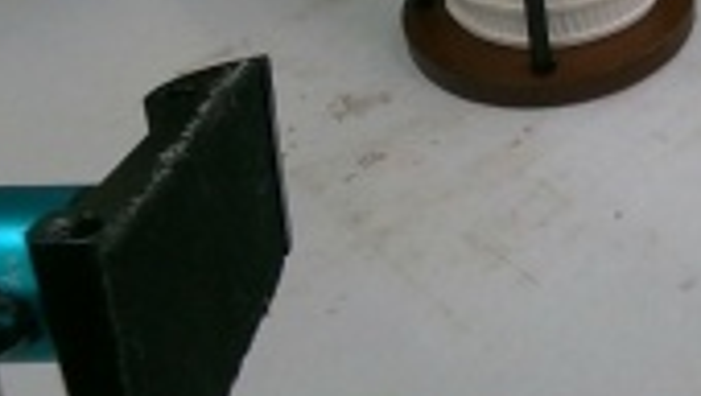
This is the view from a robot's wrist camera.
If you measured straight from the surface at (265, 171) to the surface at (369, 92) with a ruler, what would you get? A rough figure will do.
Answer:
~212 millimeters.
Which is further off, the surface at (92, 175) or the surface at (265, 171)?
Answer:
The surface at (92, 175).
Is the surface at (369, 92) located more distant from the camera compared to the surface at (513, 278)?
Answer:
Yep.
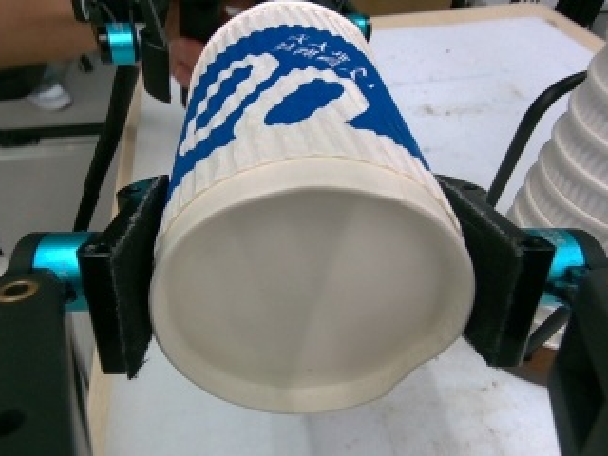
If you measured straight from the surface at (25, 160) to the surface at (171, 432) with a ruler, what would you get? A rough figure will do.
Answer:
~1443 millimeters.
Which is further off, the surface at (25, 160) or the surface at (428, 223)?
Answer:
The surface at (25, 160).
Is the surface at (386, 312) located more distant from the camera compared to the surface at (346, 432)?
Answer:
Nope.
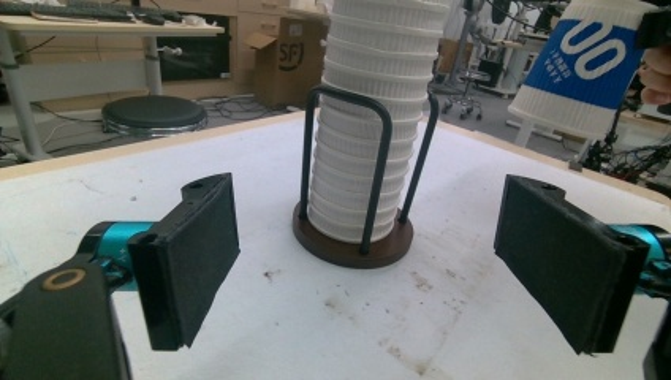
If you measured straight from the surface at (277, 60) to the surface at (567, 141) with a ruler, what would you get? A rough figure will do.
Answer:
~2644 millimeters.
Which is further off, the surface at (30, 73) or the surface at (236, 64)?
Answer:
The surface at (236, 64).
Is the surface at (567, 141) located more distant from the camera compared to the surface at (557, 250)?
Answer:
Yep.
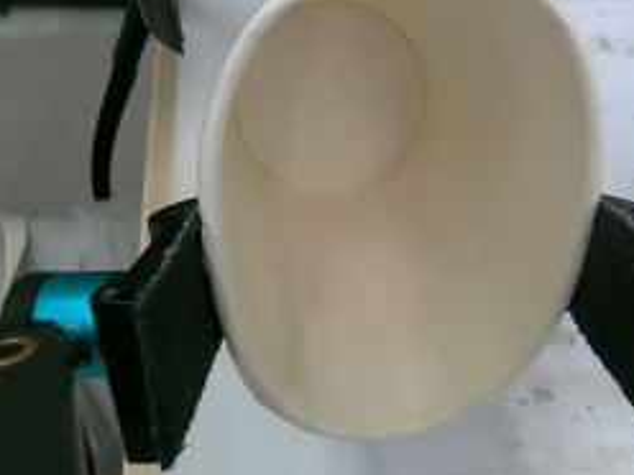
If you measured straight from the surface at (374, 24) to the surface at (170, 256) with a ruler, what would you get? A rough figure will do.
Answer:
~79 millimeters.
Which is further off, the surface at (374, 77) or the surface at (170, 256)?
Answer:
The surface at (374, 77).
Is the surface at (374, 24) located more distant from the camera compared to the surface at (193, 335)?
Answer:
Yep.
